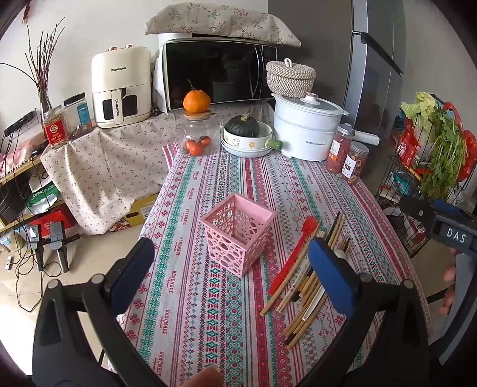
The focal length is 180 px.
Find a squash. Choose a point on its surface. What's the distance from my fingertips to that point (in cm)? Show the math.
Where the fingertips would meet: pixel (230, 235), depth ≈ 13.1 cm
Squash: pixel (242, 125), depth ≈ 50.3 cm
Forward = object depth - fingertip depth = 50.3 - 13.1 = 37.2 cm
Right of the fingertips ≈ 3.5 cm
Down from the fingertips ≈ -21.1 cm
Distance = √(forward² + right² + down²) = √(37.2² + 3.5² + (-21.1)²) = 42.9 cm
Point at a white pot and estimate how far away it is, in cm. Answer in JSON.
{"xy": [305, 124], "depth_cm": 45.7}
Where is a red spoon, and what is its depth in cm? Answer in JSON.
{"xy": [310, 223], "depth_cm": 34.6}
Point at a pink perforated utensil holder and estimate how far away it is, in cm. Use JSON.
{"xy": [237, 226], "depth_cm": 31.2}
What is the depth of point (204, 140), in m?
0.578
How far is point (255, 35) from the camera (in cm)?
48.8
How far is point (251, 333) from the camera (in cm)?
19.3
